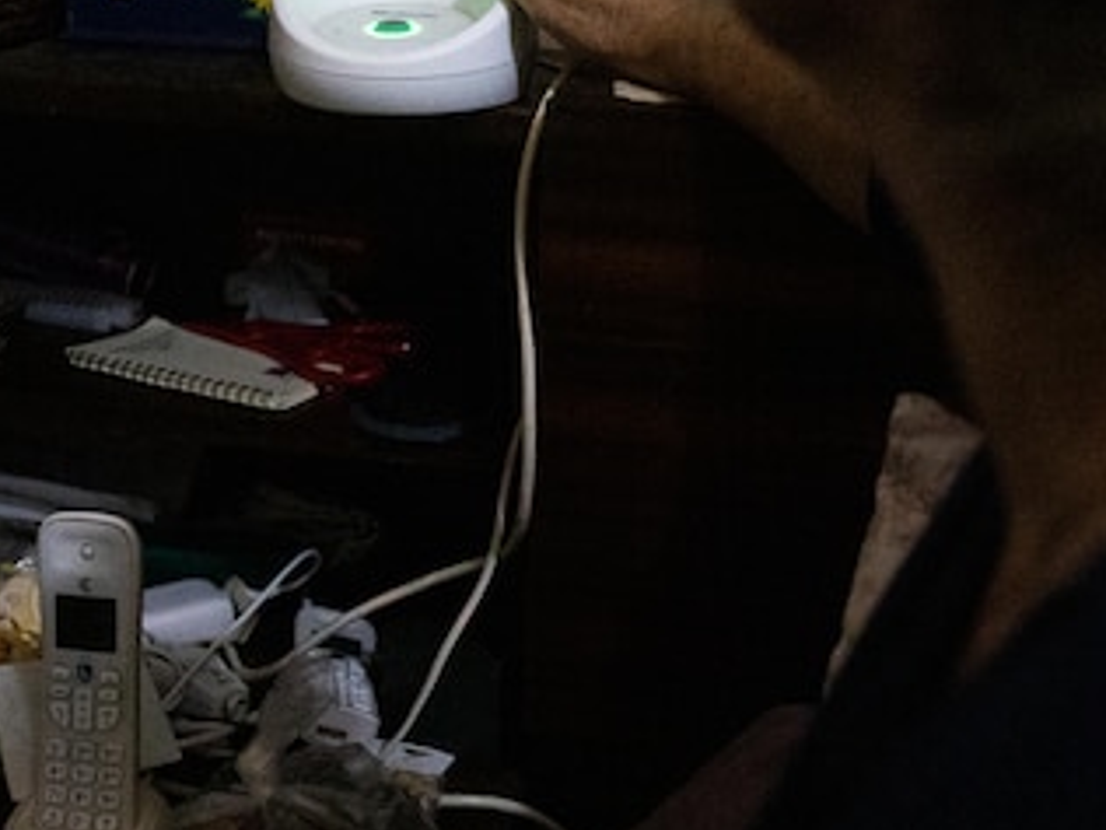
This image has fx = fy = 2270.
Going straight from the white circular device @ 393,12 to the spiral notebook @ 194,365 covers 203 mm.
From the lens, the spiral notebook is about 1084 mm away.
